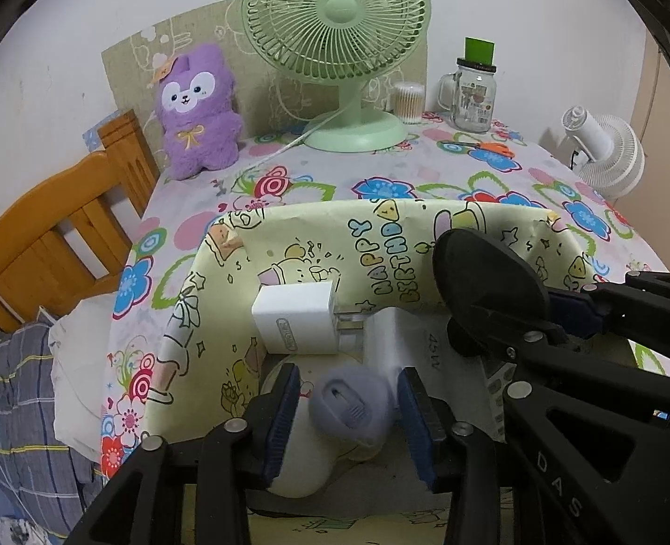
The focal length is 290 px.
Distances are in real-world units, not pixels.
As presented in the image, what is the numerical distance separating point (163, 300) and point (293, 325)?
16.2 cm

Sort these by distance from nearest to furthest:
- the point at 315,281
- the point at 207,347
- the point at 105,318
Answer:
the point at 207,347, the point at 315,281, the point at 105,318

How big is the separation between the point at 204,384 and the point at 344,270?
0.095 meters

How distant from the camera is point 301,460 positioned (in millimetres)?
111

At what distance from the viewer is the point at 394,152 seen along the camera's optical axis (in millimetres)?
383

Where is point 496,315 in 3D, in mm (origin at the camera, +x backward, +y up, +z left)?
(-102, -16, -65)

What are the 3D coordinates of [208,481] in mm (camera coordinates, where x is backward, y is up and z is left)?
(-49, -47, 30)

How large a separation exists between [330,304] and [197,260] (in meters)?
0.073

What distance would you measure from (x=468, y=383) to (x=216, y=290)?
0.507 ft

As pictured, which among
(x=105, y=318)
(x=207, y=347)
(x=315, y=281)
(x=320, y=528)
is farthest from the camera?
(x=105, y=318)

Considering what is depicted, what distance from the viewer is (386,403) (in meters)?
0.106

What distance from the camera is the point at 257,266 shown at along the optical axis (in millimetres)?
159

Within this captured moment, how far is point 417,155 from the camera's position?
1.227ft

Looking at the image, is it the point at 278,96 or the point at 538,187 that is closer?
the point at 538,187

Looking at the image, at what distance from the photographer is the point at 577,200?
300 millimetres

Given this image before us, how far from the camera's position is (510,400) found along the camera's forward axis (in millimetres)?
57

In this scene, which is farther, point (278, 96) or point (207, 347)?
point (278, 96)

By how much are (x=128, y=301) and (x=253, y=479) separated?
267 millimetres

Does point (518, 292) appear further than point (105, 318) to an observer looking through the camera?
No

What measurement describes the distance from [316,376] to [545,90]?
0.904 metres

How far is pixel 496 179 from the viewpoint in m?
0.328

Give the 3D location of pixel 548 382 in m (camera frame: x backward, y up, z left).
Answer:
(-0.061, -0.030, -0.061)

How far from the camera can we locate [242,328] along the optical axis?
0.145 m
